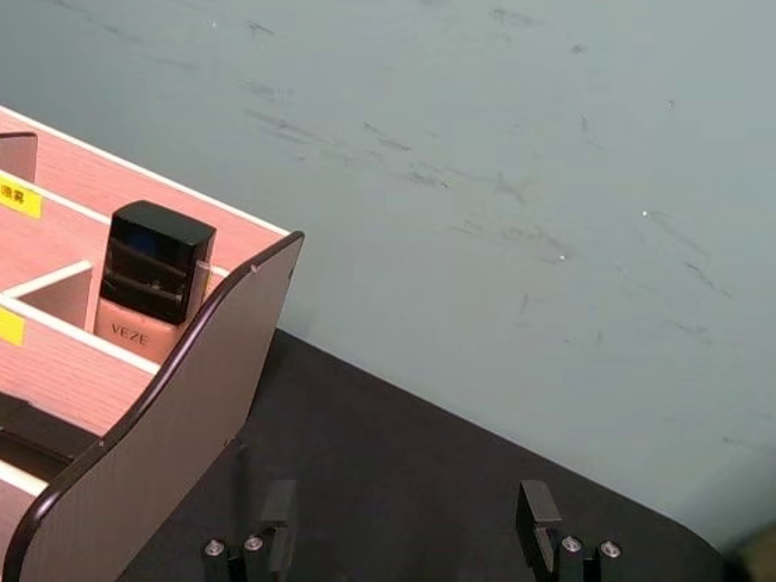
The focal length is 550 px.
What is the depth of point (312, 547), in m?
0.294
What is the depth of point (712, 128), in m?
0.354
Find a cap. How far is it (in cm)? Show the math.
Position in the image: (157, 245)
Edges: (137, 311), (173, 211)
Size in the image = √((173 − 137)² + (311 − 211)²) = 106 px
Physical size ≈ 4.6 cm
Distance from the camera = focal length × physical size ÷ size in the image = 550 × 4.6 ÷ 106 = 23.9 cm
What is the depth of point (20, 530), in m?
0.155
